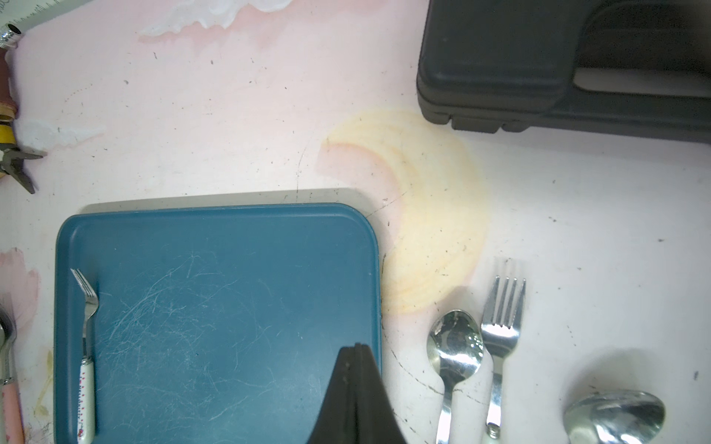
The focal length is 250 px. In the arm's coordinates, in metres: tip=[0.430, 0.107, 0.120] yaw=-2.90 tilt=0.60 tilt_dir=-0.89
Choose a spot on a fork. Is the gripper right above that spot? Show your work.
Fork: pixel (500, 322)
Going straight down, the gripper lands at: (389, 298)
Offset right in the image ≈ 0.076 m
Offset up in the image ≈ -0.009 m
Image right, in the arm's axes = (cos(yaw), sin(yaw)) = (cos(-2.90), sin(-2.90)) = (-0.971, -0.239)
Image up, in the arm's axes = (-sin(yaw), cos(yaw)) = (0.239, -0.971)
Move = offset right × image right + offset up × image up = 0.076 × (-0.971, -0.239) + (-0.009) × (0.239, -0.971) = (-0.076, -0.009) m
New position = tip + move = (0.430, 0.107) + (-0.076, -0.009) = (0.354, 0.098) m
Distance to move = √((-0.076)² + (-0.009)²) = 0.077 m
Lined up (within 0.02 m)? 0.077 ≥ 0.02, so no
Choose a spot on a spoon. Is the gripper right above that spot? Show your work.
Spoon: pixel (455, 344)
Going straight down, the gripper lands at: (389, 298)
Offset right in the image ≈ 0.045 m
Offset up in the image ≈ -0.019 m
Image right, in the arm's axes = (cos(yaw), sin(yaw)) = (cos(-2.90), sin(-2.90)) = (-0.971, -0.239)
Image up, in the arm's axes = (-sin(yaw), cos(yaw)) = (0.239, -0.971)
Move = offset right × image right + offset up × image up = 0.045 × (-0.971, -0.239) + (-0.019) × (0.239, -0.971) = (-0.048, 0.008) m
New position = tip + move = (0.430, 0.107) + (-0.048, 0.008) = (0.382, 0.115) m
Distance to move = √((-0.048)² + 0.008²) = 0.049 m
Lined up (within 0.02 m)? 0.049 ≥ 0.02, so no
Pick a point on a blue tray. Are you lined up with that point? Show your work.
Blue tray: pixel (238, 293)
Going straight down, the gripper lands at: (389, 298)
Offset right in the image ≈ -0.138 m
Offset up in the image ≈ -0.005 m (measured in the arm's xy plane; from this camera angle, the point appears above the landing spot)
Image right, in the arm's axes = (cos(yaw), sin(yaw)) = (cos(-2.90), sin(-2.90)) = (-0.971, -0.239)
Image up, in the arm's axes = (-sin(yaw), cos(yaw)) = (0.239, -0.971)
Move = offset right × image right + offset up × image up = -0.138 × (-0.971, -0.239) + (-0.005) × (0.239, -0.971) = (0.133, 0.038) m
New position = tip + move = (0.430, 0.107) + (0.133, 0.038) = (0.563, 0.145) m
Distance to move = √(0.133² + 0.038²) = 0.138 m
Lined up (within 0.02 m)? 0.138 ≥ 0.02, so no
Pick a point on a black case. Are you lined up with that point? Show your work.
Black case: pixel (502, 53)
Going straight down, the gripper lands at: (389, 298)
Offset right in the image ≈ 0.064 m
Offset up in the image ≈ 0.126 m
Image right, in the arm's axes = (cos(yaw), sin(yaw)) = (cos(-2.90), sin(-2.90)) = (-0.971, -0.239)
Image up, in the arm's axes = (-sin(yaw), cos(yaw)) = (0.239, -0.971)
Move = offset right × image right + offset up × image up = 0.064 × (-0.971, -0.239) + 0.126 × (0.239, -0.971) = (-0.032, -0.138) m
New position = tip + move = (0.430, 0.107) + (-0.032, -0.138) = (0.398, -0.031) m
Distance to move = √((-0.032)² + (-0.138)²) = 0.142 m
Lined up (within 0.02 m)? 0.142 ≥ 0.02, so no
